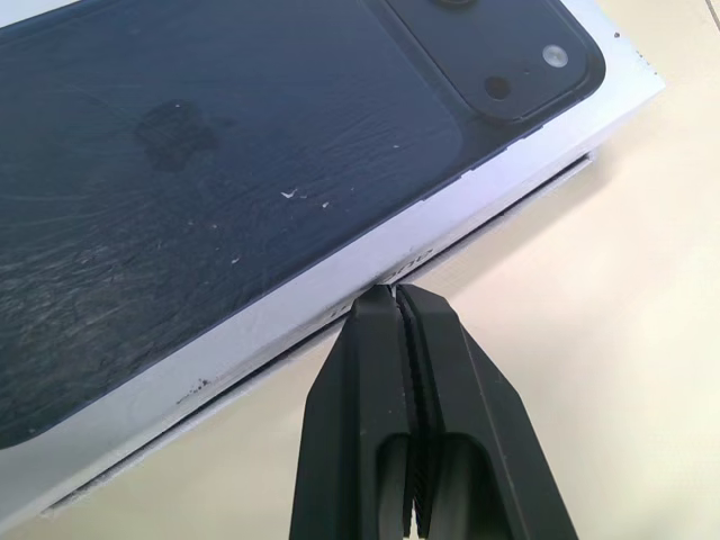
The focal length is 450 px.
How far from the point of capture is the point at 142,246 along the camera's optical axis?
8.6 cm

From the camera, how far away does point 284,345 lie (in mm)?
94

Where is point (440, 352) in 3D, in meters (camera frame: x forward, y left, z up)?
(0.070, -0.014, -0.013)

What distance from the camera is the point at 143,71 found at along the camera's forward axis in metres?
0.095

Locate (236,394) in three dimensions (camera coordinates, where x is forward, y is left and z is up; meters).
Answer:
(0.099, 0.026, -0.028)

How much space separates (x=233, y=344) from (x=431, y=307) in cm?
3.8

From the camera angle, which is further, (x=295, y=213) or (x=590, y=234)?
(x=590, y=234)

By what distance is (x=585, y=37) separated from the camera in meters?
0.111

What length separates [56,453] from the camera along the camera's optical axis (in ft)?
0.250

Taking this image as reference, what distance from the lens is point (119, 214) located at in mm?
87

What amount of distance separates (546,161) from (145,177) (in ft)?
0.288

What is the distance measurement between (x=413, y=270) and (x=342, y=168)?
0.033m

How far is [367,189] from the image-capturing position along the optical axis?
9.5cm

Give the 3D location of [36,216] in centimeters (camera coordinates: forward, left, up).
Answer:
(8.6, 6.2, 1.0)

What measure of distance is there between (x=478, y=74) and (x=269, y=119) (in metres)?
0.051

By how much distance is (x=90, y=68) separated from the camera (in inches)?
3.71

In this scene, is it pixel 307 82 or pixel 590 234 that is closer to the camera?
pixel 307 82

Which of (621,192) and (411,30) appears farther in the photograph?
(621,192)

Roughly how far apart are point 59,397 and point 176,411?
0.79 inches

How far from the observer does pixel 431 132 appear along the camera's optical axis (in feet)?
0.327

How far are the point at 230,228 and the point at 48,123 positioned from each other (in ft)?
0.147
